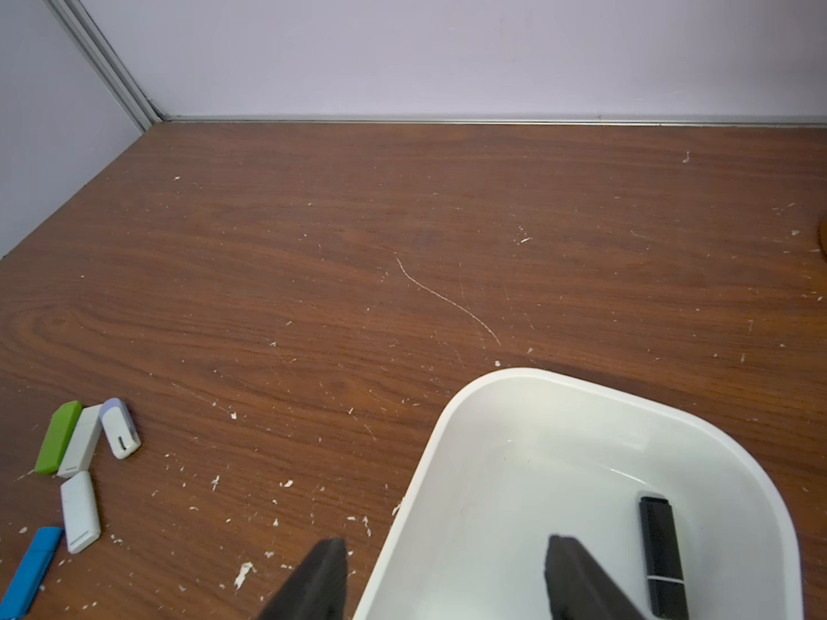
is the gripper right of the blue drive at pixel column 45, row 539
yes

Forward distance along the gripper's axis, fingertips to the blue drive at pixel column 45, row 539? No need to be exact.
It's 0.13 meters.

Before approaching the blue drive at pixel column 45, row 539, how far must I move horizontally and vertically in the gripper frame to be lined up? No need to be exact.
Move 0.29 meters left and 0.16 meters down.

